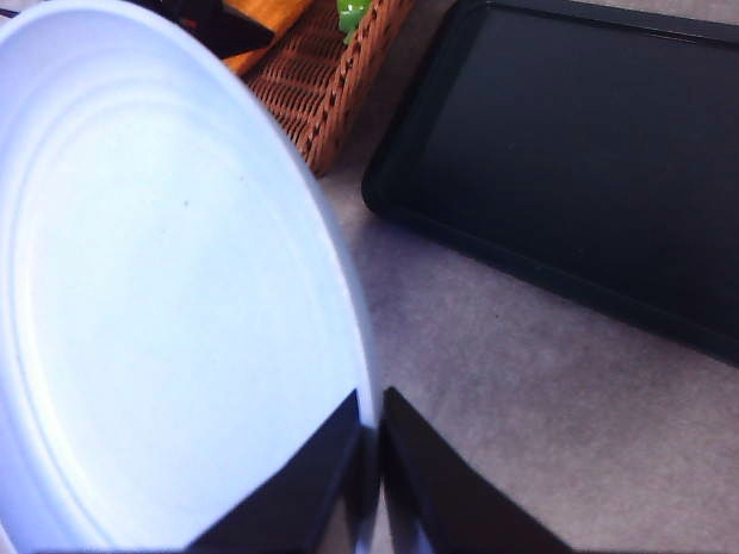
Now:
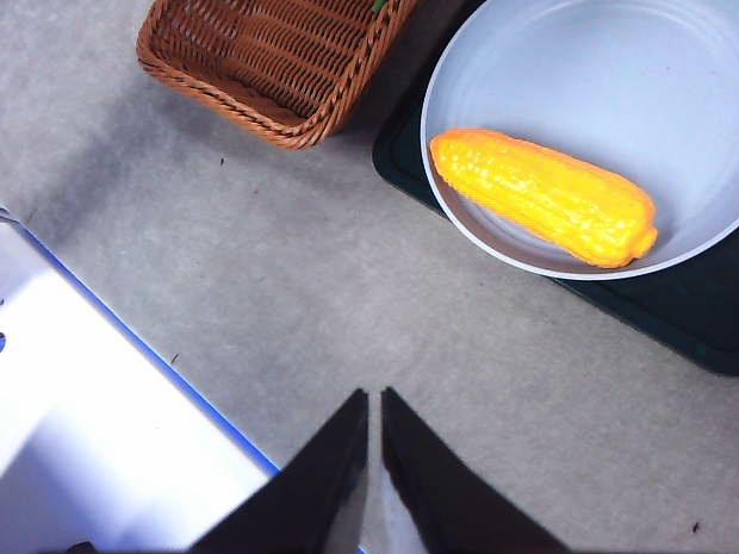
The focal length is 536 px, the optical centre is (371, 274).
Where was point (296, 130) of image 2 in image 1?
hidden
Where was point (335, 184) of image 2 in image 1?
hidden
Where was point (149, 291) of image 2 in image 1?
hidden
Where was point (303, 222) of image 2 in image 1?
hidden
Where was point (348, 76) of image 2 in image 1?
[323, 110]
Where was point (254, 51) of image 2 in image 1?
hidden
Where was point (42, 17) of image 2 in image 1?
hidden
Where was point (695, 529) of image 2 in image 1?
out of view
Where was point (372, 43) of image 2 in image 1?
[345, 73]
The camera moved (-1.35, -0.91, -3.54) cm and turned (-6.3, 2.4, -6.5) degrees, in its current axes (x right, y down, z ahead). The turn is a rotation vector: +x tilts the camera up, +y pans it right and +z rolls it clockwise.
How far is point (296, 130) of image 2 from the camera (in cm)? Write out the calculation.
Match in image 1: hidden, so can't triangulate
Depth by eye ~ 33.6 cm
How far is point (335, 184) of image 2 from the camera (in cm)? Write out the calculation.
Match in image 1: hidden, so can't triangulate
Depth by eye ~ 39.1 cm
